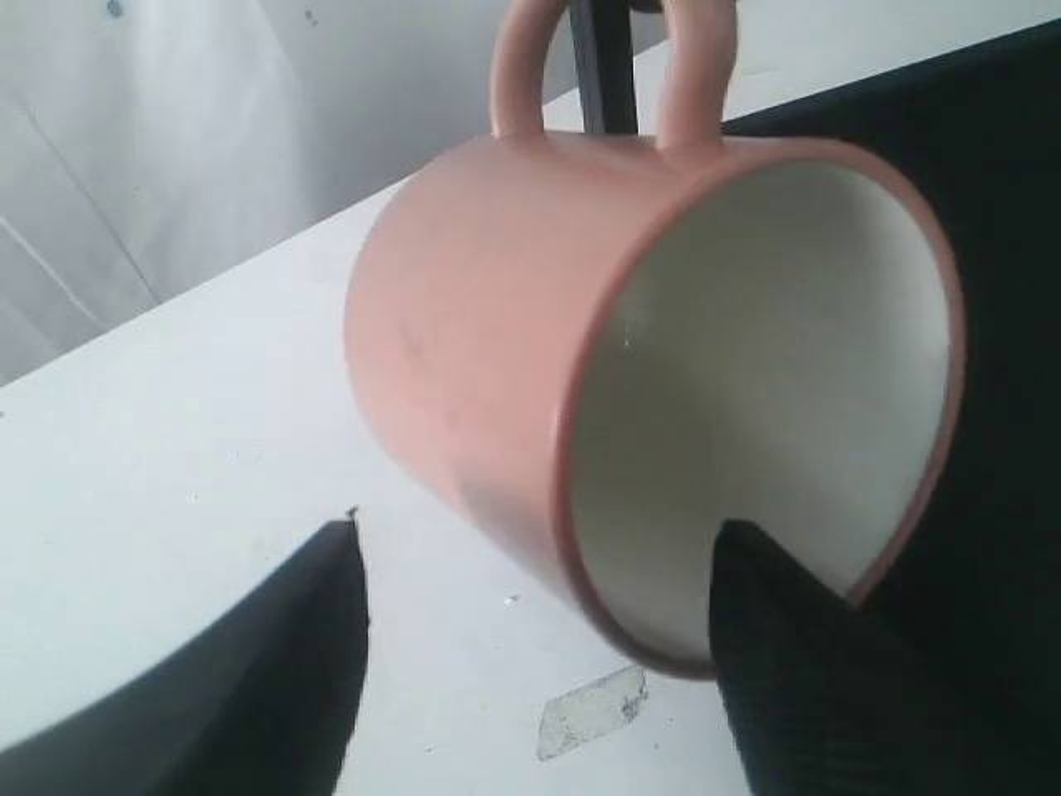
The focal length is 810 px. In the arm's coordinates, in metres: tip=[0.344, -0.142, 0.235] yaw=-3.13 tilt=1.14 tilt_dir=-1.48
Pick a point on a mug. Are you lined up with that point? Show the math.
Mug: at (483, 350)
Spot straight below the gripper: (539, 578)
Gap right in the picture: about -0.005 m
Gap up in the picture: about 0.021 m
Picture right, in the arm's axes = (cos(yaw), sin(yaw)) = (cos(-3.13), sin(-3.13)) = (-1.000, -0.012)
Picture up, in the arm's axes = (-sin(yaw), cos(yaw)) = (0.012, -1.000)
Move = gap right * picture right + gap up * picture up = -0.005 * (-1.000, -0.012) + 0.021 * (0.012, -1.000) = (0.005, -0.021) m
Goal = tip + move = (0.344, -0.142) + (0.005, -0.021) = (0.349, -0.163) m
Length of the move = sqrt(0.005^2 + (-0.021)^2) = 0.022 m
Lined up (within 0.02 m)? 0.022 >= 0.02, so no
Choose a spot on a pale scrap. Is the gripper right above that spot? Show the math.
Pale scrap: at (591, 712)
Spot straight below the gripper: (539, 578)
Gap right in the picture: about -0.011 m (measured in the arm's xy plane; from this camera angle, the point appears right of the landing spot)
Gap up in the picture: about 0.068 m (measured in the arm's xy plane; from this camera angle, the point appears below the landing spot)
Picture right, in the arm's axes = (cos(yaw), sin(yaw)) = (cos(-3.13), sin(-3.13)) = (-1.000, -0.012)
Picture up, in the arm's axes = (-sin(yaw), cos(yaw)) = (0.012, -1.000)
Move = gap right * picture right + gap up * picture up = -0.011 * (-1.000, -0.012) + 0.068 * (0.012, -1.000) = (0.012, -0.068) m
Goal = tip + move = (0.344, -0.142) + (0.012, -0.068) = (0.356, -0.210) m
Length of the move = sqrt(0.012^2 + (-0.068)^2) = 0.069 m
Lined up (within 0.02 m)? 0.069 >= 0.02, so no
